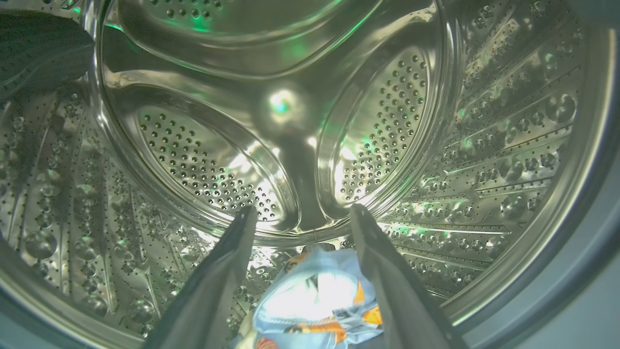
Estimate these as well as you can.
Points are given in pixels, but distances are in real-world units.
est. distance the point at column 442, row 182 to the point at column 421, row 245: 9 centimetres
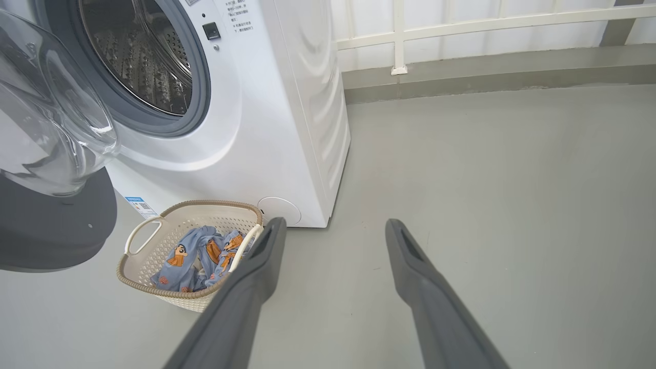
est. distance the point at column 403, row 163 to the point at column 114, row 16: 84 centimetres
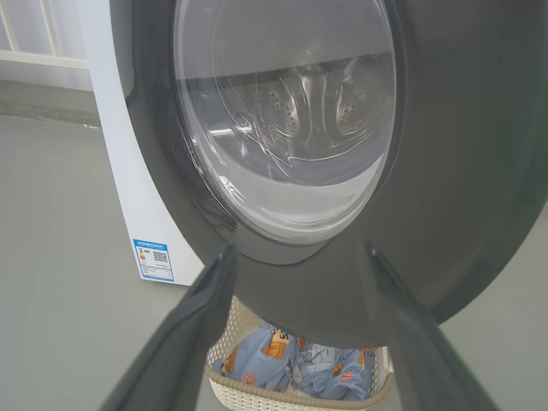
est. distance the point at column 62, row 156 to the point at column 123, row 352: 83 centimetres
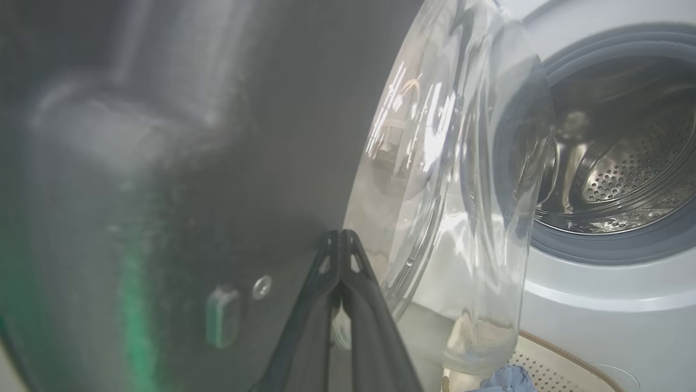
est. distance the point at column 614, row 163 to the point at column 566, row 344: 45 centimetres
